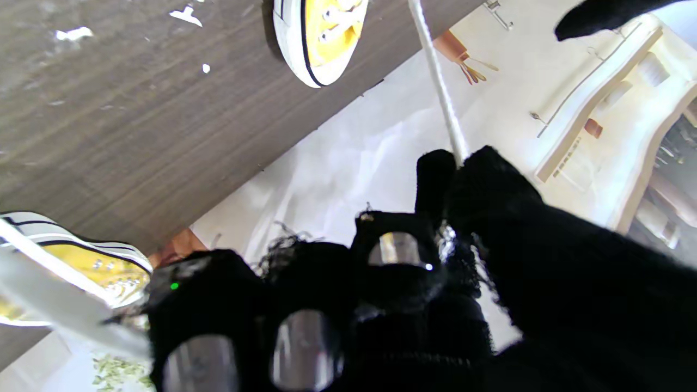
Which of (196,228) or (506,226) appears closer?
(506,226)

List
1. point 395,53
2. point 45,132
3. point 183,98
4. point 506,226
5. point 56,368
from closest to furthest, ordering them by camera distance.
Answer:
point 506,226
point 45,132
point 183,98
point 56,368
point 395,53

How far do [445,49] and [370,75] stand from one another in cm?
22.4

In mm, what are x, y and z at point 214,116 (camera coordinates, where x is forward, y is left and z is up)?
(274, 122, 78)

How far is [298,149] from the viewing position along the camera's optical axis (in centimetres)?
51.5

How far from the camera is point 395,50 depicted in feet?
1.73

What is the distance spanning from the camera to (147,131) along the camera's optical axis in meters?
0.22

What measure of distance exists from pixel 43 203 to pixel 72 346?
0.29 m

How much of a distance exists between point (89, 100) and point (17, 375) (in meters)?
0.41

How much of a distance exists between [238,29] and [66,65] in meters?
0.11

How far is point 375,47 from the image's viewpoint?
0.45 m

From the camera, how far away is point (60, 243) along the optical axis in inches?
8.81

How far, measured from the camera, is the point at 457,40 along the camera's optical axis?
2.149 ft

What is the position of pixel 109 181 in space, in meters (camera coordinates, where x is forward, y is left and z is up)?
(0.234, 0.188, 0.016)

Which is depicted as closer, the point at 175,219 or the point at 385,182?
the point at 175,219

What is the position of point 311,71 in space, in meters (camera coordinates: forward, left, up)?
(0.251, 0.029, 0.110)

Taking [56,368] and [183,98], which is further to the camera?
[56,368]

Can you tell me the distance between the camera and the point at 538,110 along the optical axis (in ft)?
2.19

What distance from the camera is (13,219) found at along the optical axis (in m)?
0.18

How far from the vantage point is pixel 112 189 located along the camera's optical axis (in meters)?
0.24

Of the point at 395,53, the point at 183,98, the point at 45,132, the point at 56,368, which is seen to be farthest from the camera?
the point at 395,53

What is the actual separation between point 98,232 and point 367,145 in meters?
0.42

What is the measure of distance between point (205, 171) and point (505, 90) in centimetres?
64.0
